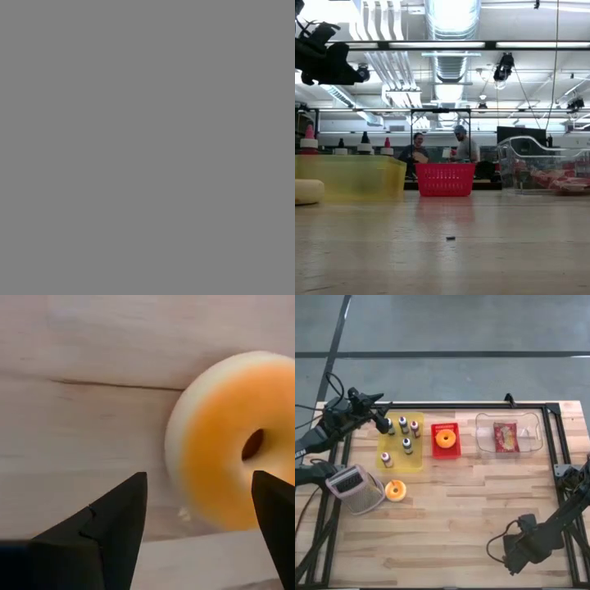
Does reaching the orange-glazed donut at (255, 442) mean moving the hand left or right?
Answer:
right
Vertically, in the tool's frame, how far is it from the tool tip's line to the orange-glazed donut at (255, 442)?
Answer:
up: 10 mm
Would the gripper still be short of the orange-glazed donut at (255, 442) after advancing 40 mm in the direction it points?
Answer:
no
